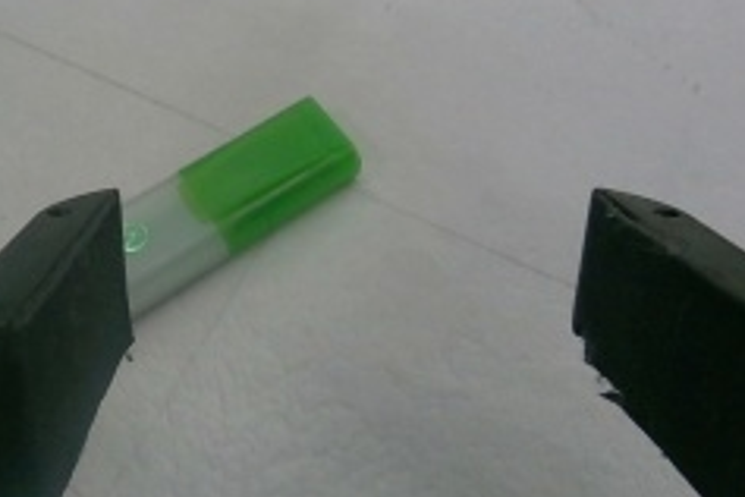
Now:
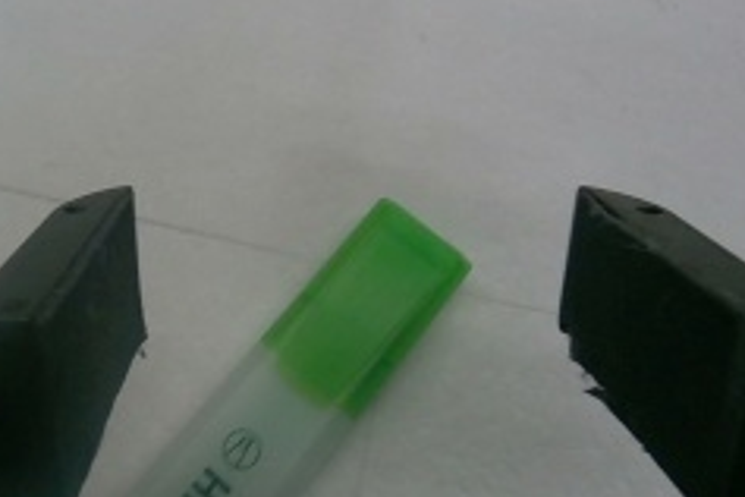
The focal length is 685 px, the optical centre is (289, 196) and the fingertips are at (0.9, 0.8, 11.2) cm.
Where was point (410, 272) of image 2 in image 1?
[302, 143]
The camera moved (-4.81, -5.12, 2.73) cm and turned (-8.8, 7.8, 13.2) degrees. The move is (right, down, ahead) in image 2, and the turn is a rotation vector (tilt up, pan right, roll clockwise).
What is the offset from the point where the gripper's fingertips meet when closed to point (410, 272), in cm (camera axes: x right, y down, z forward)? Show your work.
In image 1: (302, 143)
Lens distortion: small
Without the rotation = (302, 143) rotated by (8.8, -7.8, -13.2) degrees = (183, 44)
Shift in y = 44 - 272 = -228 px
Pixels from centre = 44 - 196 = -152 px
Depth = (focal length * move down - pixels from centre * move ahead) / shift = (685 * (-5.12) - (-152) * 2.73) / (-228) = (-3507.2 - (-414.96)) / (-228) = -3092.24 / (-228) = 13.6 cm
Right of the camera = (x - centre x) * depth / focal length = (410 - 289) * 13.6 / 685 = 2.4 cm
Down from the camera = (y - centre y) * depth / focal length = (272 - 196) * 13.6 / 685 = 1.5 cm
From the fingertips = (right, down, depth) - fingertips = (2.4, 1.5, 13.6) - (0.9, 0.8, 11.2) = (1.5, 0.7, 2.4) cm
Between the fingers? no
